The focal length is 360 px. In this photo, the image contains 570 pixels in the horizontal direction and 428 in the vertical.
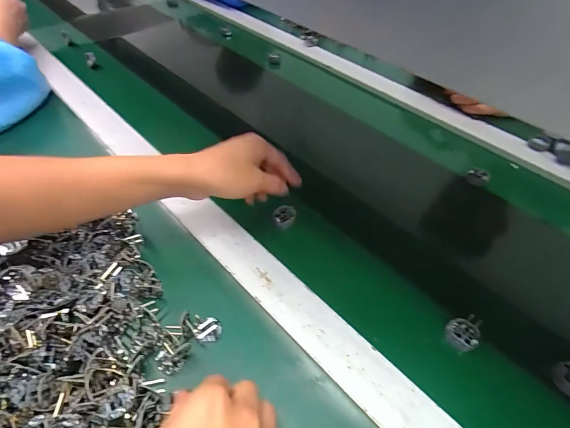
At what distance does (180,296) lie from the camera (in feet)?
1.204

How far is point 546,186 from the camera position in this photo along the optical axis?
547mm

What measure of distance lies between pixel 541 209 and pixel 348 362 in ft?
1.529

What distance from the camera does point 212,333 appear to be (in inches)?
13.26

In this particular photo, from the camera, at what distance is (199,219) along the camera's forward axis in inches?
17.32

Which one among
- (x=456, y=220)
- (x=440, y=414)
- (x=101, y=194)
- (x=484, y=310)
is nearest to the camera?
(x=440, y=414)

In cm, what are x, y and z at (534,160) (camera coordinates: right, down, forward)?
(38.2, -8.2, 55.2)

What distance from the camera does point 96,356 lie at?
0.968ft

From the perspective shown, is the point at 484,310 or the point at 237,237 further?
the point at 484,310

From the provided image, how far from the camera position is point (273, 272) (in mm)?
388

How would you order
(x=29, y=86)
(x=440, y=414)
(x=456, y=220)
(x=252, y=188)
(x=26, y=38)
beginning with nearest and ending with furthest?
(x=440, y=414)
(x=252, y=188)
(x=29, y=86)
(x=26, y=38)
(x=456, y=220)

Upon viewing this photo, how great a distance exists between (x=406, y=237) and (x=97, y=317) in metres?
0.849

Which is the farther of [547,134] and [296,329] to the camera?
[547,134]

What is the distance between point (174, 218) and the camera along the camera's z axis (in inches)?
17.03

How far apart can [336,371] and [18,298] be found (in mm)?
299

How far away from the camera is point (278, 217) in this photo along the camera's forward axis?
451mm

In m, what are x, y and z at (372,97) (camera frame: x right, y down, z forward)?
(0.170, -0.225, 0.700)

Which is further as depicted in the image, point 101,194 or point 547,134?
point 547,134

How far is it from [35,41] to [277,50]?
49.3 cm

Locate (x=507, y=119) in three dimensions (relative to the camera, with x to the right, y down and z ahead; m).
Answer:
(0.369, -0.157, 0.598)

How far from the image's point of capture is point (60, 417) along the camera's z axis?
266mm

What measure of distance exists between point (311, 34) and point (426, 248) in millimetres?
621

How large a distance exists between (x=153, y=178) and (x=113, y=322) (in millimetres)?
138
